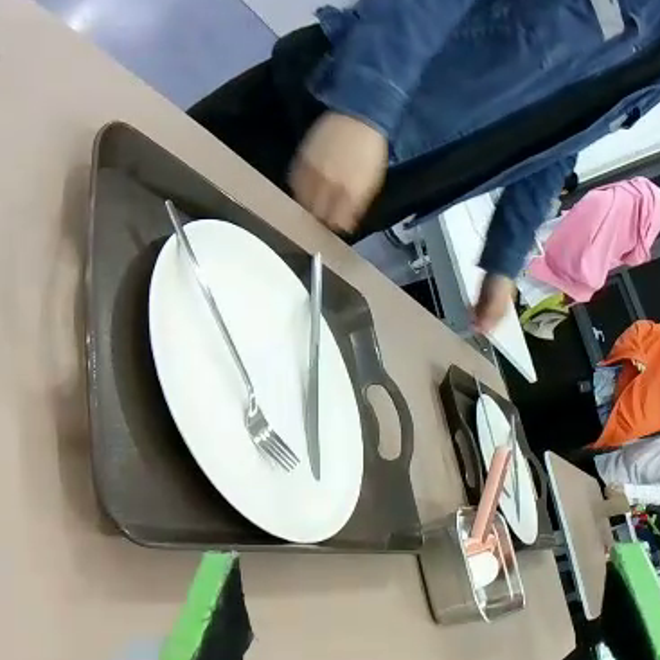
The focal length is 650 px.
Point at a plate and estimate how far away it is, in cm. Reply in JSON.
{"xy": [263, 301], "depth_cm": 51.6}
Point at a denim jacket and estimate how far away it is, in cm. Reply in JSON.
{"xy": [508, 6], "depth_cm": 66.0}
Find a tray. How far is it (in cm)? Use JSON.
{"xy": [155, 495], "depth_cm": 35.0}
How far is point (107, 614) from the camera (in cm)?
29.2
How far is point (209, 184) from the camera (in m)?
0.471
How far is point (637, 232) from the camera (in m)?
2.556
